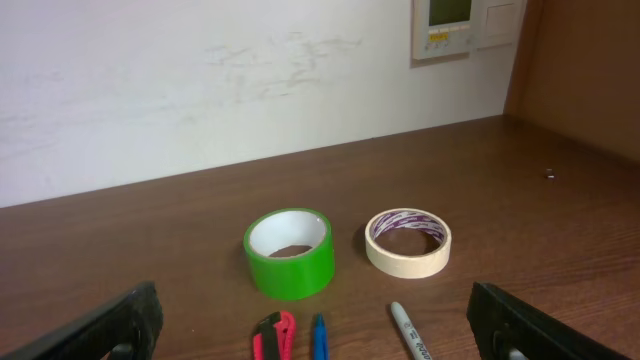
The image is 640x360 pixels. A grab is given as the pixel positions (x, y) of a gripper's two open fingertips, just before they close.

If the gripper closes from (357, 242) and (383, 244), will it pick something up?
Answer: Yes

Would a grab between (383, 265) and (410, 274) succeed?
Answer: No

